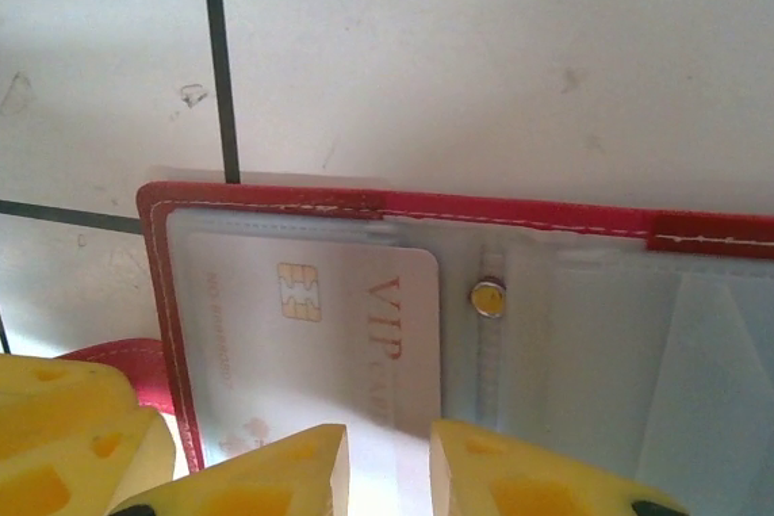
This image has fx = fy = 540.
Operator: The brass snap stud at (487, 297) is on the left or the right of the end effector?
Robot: Right
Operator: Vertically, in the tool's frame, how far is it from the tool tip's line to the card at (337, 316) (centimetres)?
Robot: 1.8 cm up
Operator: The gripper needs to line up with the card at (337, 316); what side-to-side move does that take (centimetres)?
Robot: 0.9 cm to the left
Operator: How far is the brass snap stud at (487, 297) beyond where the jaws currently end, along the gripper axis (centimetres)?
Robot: Approx. 0.6 cm
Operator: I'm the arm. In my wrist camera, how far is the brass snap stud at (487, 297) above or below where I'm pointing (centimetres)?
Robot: 2.7 cm up
